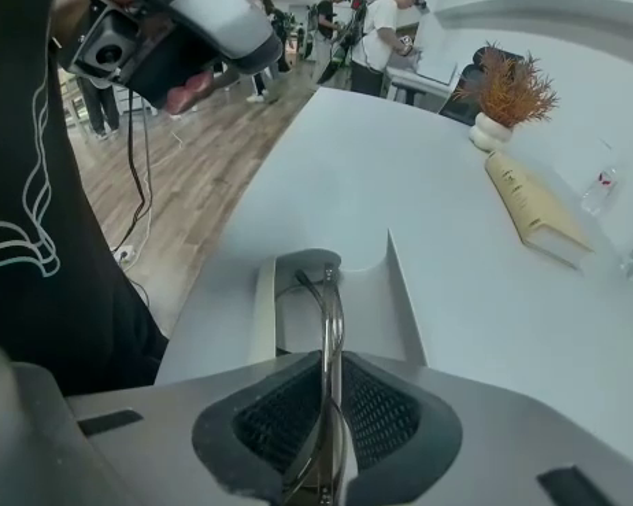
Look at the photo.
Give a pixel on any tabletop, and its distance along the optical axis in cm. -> (469,194), 26.0 cm
